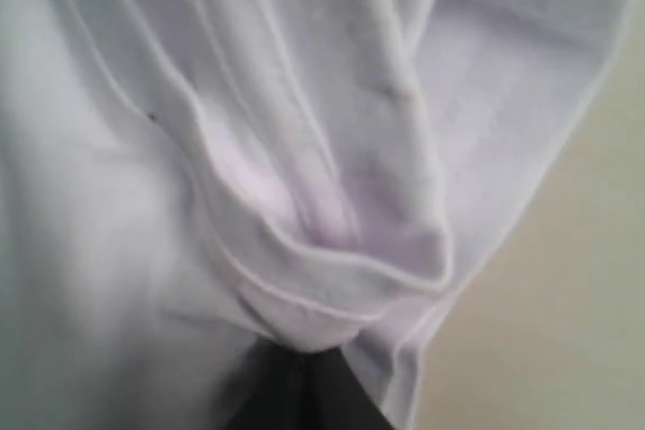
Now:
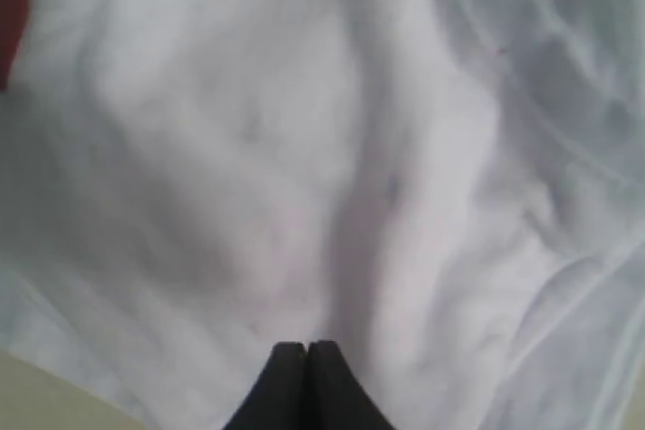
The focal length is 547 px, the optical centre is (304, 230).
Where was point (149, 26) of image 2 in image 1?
out of view
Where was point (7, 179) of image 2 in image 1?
out of view
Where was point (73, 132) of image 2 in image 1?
out of view
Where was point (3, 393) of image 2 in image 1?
out of view
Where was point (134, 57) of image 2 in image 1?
out of view
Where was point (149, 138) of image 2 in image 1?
out of view
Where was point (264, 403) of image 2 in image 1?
on the gripper
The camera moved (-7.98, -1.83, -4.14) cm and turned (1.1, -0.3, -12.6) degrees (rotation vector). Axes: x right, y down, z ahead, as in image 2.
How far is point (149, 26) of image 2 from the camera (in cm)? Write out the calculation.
In image 1: out of view, so can't triangulate
Depth by eye ≈ 18.0 cm
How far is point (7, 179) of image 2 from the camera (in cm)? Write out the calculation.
In image 1: out of view, so can't triangulate
Depth by eye ≈ 20.3 cm
